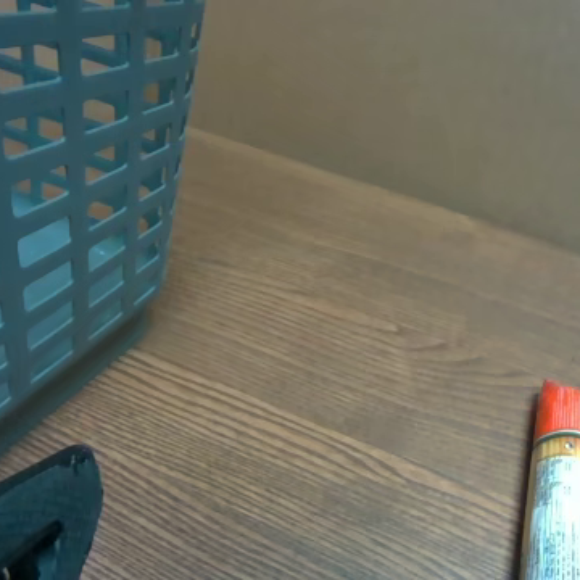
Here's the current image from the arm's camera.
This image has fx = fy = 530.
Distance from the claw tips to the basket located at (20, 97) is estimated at 17.0 centimeters.
